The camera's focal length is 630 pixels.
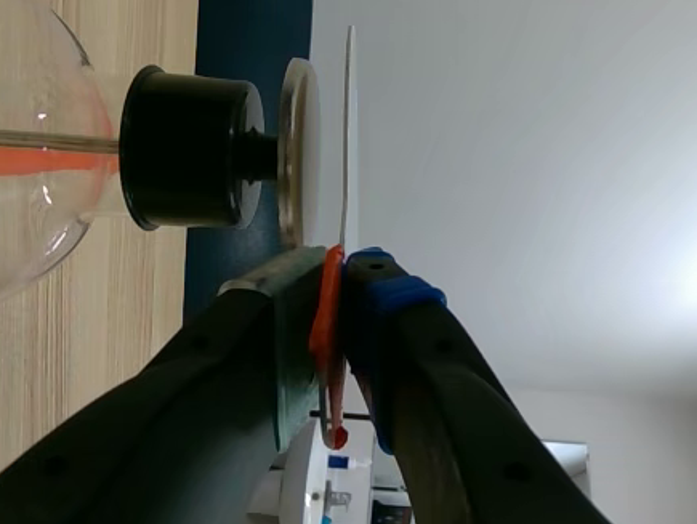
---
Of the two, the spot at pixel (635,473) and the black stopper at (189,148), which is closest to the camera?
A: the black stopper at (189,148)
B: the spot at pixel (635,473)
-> A
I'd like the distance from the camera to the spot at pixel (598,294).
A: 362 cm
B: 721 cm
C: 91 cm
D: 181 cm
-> D
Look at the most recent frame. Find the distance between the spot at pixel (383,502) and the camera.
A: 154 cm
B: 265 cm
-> B
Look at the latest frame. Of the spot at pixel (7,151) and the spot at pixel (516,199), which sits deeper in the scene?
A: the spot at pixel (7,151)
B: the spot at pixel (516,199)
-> B
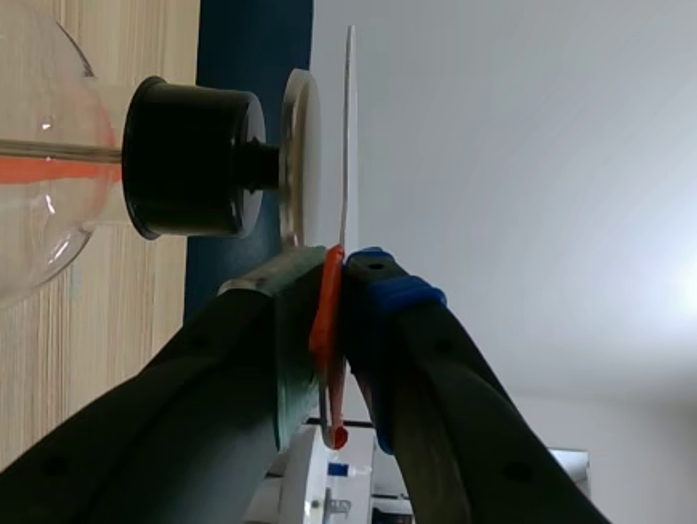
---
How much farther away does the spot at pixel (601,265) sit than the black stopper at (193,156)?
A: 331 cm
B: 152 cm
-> B
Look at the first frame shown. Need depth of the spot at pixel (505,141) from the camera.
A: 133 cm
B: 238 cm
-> A
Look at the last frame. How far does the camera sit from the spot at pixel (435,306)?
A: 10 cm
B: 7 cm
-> A
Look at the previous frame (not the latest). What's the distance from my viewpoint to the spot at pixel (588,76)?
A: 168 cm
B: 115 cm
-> B
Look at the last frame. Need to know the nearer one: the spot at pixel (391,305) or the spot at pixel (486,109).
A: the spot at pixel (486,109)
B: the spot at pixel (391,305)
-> B
